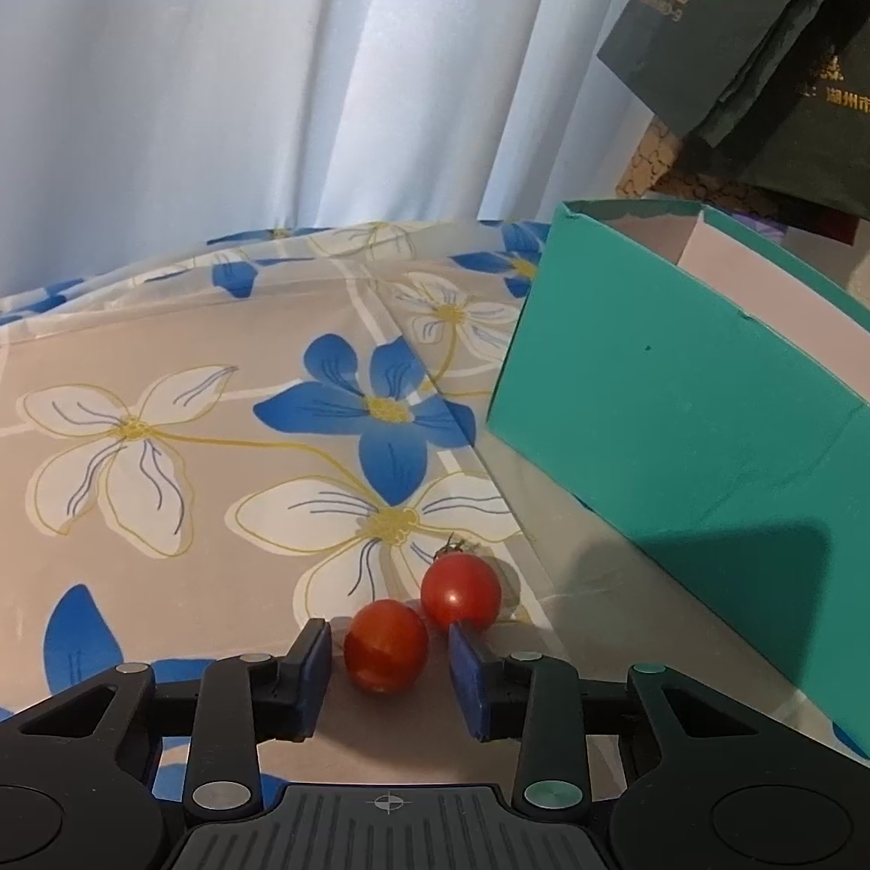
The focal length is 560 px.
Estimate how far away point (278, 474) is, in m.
0.22
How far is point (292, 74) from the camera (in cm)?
30.9
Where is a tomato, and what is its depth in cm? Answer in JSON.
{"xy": [386, 636], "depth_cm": 15.5}
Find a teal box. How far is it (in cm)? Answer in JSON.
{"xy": [796, 466], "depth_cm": 15.3}
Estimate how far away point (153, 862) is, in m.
0.05
